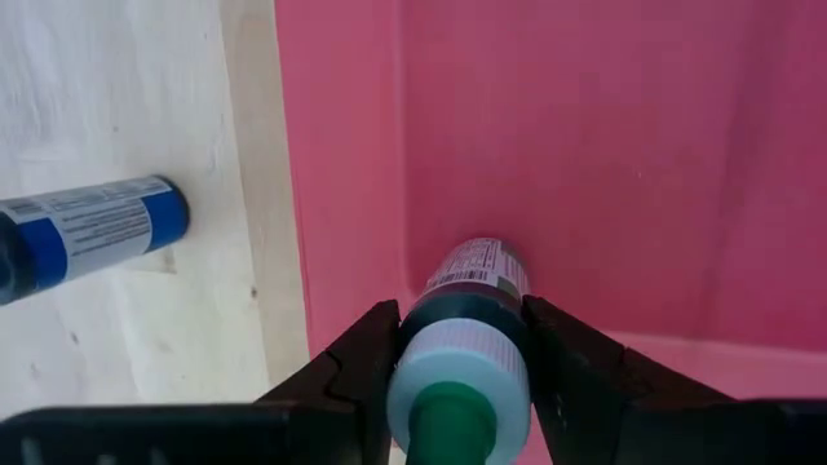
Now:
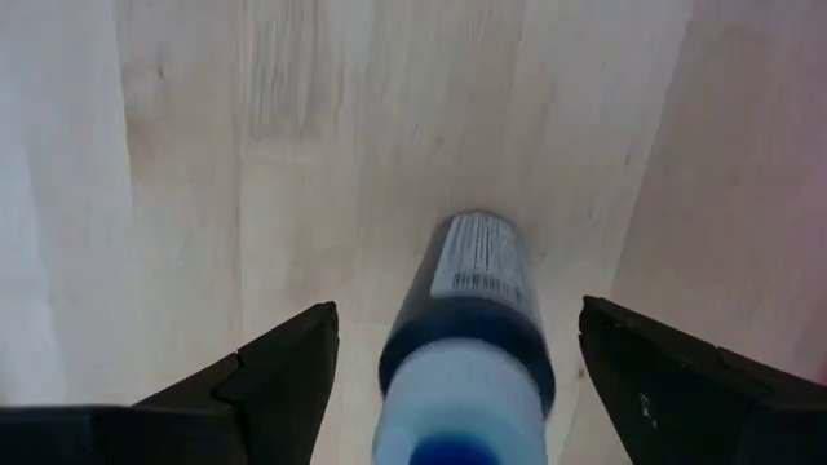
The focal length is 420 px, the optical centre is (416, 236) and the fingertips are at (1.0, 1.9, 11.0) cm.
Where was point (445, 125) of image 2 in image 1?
[115, 117]
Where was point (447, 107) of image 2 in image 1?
[112, 102]
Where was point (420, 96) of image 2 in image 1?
[95, 97]
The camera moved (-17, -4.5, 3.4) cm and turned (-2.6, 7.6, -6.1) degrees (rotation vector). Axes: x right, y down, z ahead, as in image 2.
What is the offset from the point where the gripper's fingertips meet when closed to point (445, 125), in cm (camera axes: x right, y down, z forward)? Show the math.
Same point in image 1: (115, 117)
Lens distortion: small
Corrected for the turn = (115, 117) rotated by (2.6, -7.6, 6.1) degrees = (33, 42)
Parallax in x = 33 - 445 = -412 px
Pixels from centre = 33 - 416 = -383 px
Depth = (focal length * move right - pixels from centre * move ahead) / parallax = (420 * (-17) - (-383) * 3.4) / (-412) = (-7140 - (-1302.2)) / (-412) = -5837.8 / (-412) = 14.2 cm
Right of the camera = (x - centre x) * depth / focal length = (445 - 416) * 14.2 / 420 = 1.0 cm
Down from the camera = (y - centre y) * depth / focal length = (125 - 236) * 14.2 / 420 = -3.8 cm
Offset = (right, down, depth) - fingertips = (1.0, -3.8, 14.2) - (1.0, 1.9, 11.0) = (0.0, -5.7, 3.2) cm
If I closed now, would that point be between the fingertips? no
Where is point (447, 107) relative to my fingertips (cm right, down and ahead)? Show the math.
Same point in image 1: (112, 102)
Lens distortion: small
Corrected for the turn = (112, 102) rotated by (2.6, -7.6, 6.1) degrees = (31, 24)
Parallax in x = 31 - 447 = -416 px
Pixels from centre = 31 - 416 = -385 px
Depth = (focal length * move right - pixels from centre * move ahead) / parallax = (420 * (-17) - (-385) * 3.4) / (-416) = (-7140 - (-1309)) / (-416) = -5831 / (-416) = 14.0 cm
Right of the camera = (x - centre x) * depth / focal length = (447 - 416) * 14.0 / 420 = 1.0 cm
Down from the camera = (y - centre y) * depth / focal length = (107 - 236) * 14.0 / 420 = -4.3 cm
Offset = (right, down, depth) - fingertips = (1.0, -4.3, 14.0) - (1.0, 1.9, 11.0) = (0.0, -6.2, 3.0) cm
If I closed now, would that point be between the fingertips? no
